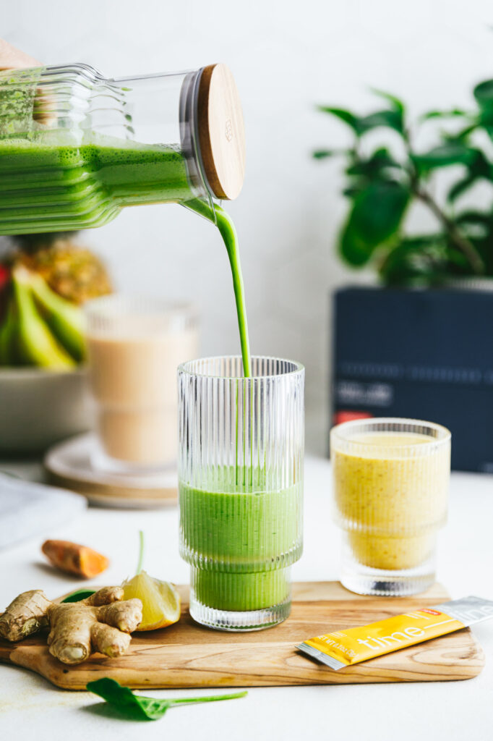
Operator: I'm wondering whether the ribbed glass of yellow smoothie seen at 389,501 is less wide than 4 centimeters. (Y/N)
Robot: N
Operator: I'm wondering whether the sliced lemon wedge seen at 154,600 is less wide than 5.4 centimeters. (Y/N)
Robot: Y
